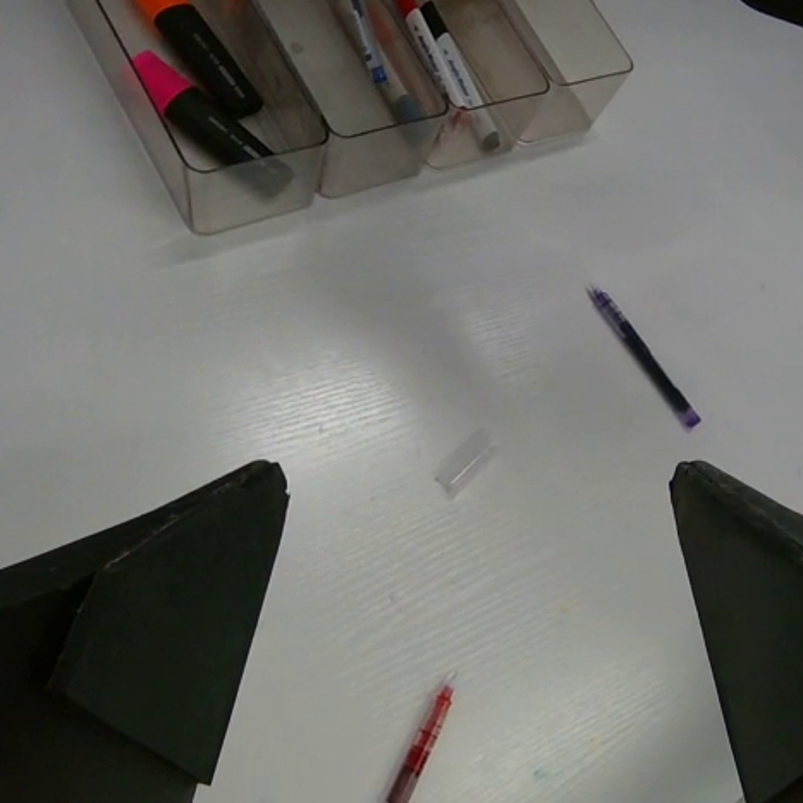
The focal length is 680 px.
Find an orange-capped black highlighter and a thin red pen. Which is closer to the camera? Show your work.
Orange-capped black highlighter: at (186, 42), depth ≈ 39.9 cm
Thin red pen: at (420, 752), depth ≈ 32.9 cm
Compare the depths: 32.9 < 39.9
Answer: thin red pen
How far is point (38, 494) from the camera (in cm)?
30.8
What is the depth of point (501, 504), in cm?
39.2
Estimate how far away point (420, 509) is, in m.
0.37
